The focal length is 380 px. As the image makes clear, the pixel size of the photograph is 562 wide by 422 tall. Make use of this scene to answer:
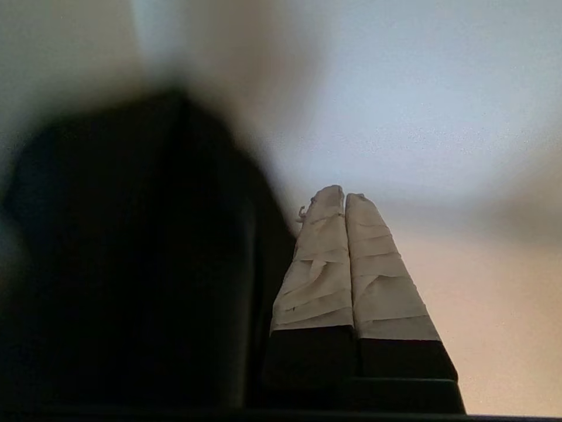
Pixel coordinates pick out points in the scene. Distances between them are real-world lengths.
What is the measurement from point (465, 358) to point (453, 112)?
25.6 centimetres

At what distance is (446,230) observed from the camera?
0.44 m

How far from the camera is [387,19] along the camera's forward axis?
388 millimetres

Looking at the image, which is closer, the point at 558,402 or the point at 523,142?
the point at 558,402

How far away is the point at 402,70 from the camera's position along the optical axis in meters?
0.40

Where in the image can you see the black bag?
(129, 251)

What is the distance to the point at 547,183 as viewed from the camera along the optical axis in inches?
17.31

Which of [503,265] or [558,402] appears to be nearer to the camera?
[558,402]

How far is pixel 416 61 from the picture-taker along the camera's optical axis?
0.39 meters

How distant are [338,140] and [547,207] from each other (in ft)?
0.94

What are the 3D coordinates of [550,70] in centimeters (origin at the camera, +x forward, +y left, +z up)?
(38.6, -29.0, 15.1)

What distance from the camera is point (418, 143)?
1.408 ft

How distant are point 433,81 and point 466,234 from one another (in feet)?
0.59

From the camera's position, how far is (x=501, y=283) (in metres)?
0.40

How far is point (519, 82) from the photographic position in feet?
1.28

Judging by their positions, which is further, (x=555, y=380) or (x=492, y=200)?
(x=492, y=200)

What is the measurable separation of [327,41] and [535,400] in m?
0.41

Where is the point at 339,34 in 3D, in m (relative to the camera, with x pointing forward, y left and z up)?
(0.400, -0.064, 0.187)
